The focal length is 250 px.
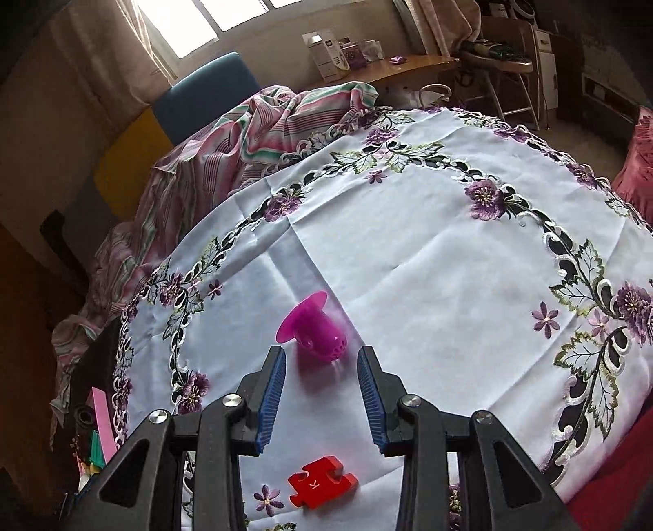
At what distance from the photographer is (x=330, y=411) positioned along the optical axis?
0.178 m

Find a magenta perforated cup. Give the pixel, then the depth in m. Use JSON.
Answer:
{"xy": [316, 331], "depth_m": 0.189}

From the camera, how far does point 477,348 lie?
155 millimetres

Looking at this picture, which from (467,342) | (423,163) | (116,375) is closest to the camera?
(467,342)

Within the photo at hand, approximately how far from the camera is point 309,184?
363mm

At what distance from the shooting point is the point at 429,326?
18.2 cm

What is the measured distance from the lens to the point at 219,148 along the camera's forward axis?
477 millimetres

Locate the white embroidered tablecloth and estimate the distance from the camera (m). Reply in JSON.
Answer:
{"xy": [428, 265], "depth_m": 0.213}

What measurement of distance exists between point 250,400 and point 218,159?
52.3 centimetres

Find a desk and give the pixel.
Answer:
(408, 66)

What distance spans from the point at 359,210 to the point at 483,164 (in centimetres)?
18.3

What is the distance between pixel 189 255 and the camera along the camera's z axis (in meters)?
0.406

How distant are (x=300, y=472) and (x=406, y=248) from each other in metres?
0.218

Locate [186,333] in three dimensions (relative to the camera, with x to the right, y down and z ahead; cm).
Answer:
(-18.1, 6.5, 30.0)

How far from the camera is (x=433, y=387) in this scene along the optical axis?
0.155 m

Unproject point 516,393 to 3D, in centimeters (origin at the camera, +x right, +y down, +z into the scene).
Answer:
(13.7, 7.5, 12.3)

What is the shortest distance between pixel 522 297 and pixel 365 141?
355 millimetres

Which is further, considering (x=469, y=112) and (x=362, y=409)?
(x=469, y=112)

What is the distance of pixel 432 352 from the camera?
0.559 feet

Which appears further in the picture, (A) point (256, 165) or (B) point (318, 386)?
(A) point (256, 165)
